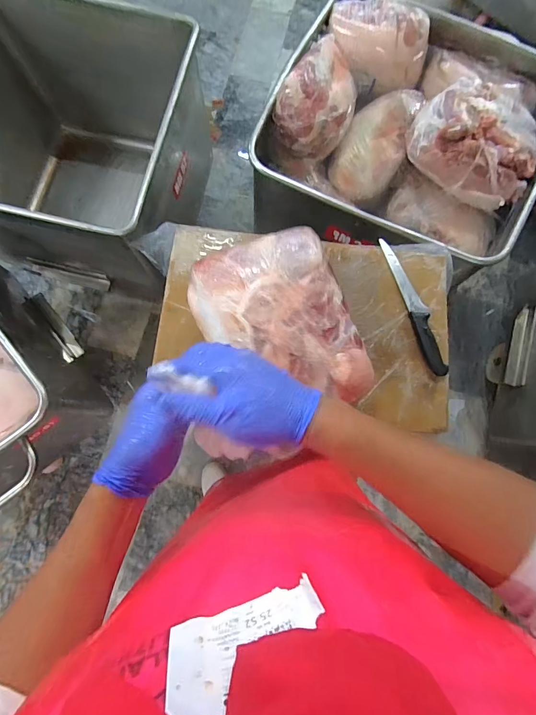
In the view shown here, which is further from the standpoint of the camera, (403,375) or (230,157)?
(230,157)

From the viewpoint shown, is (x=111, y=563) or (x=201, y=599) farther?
(x=111, y=563)

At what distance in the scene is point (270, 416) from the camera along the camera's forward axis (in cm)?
31.8

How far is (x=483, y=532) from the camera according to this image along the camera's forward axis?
0.285 m

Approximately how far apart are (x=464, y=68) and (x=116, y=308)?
1341 millimetres

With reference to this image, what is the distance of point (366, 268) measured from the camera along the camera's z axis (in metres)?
0.772

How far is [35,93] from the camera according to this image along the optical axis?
1.267 meters

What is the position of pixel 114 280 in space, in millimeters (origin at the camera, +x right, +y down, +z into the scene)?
(-495, -249, 1207)

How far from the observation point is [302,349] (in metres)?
0.570

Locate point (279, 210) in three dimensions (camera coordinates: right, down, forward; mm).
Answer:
(30, -396, 1013)

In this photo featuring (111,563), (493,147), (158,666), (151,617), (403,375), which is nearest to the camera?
(158,666)

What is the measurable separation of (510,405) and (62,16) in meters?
1.733

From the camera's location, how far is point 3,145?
3.899ft

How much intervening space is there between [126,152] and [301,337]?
124.1 centimetres

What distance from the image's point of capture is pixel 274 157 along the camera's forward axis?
1.010 meters

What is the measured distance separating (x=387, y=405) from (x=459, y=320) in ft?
3.460

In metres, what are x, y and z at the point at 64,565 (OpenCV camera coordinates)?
(-0.193, 0.197, 0.356)

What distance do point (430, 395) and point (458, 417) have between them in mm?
870

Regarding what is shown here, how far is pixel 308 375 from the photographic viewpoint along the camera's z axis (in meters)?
0.575

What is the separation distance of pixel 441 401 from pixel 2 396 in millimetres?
996

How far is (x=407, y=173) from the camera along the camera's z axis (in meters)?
1.031

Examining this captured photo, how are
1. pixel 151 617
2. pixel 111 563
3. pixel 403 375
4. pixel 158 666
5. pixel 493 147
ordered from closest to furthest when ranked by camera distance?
pixel 158 666, pixel 151 617, pixel 111 563, pixel 403 375, pixel 493 147

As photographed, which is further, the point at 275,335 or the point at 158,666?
the point at 275,335
